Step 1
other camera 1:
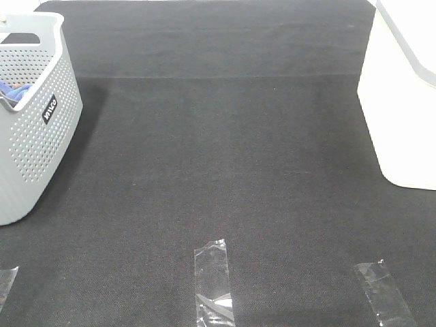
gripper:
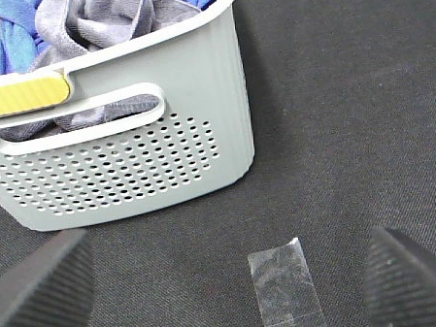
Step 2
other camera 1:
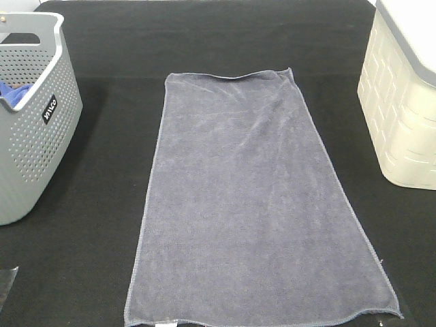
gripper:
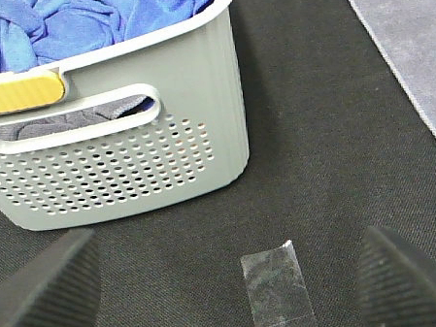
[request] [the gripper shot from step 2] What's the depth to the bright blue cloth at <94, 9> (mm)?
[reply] 531
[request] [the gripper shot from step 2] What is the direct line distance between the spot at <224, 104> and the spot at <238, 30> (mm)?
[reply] 249
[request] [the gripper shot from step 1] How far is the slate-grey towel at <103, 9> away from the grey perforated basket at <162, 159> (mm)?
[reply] 198
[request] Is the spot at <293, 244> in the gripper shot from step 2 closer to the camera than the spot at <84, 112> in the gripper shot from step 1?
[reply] no
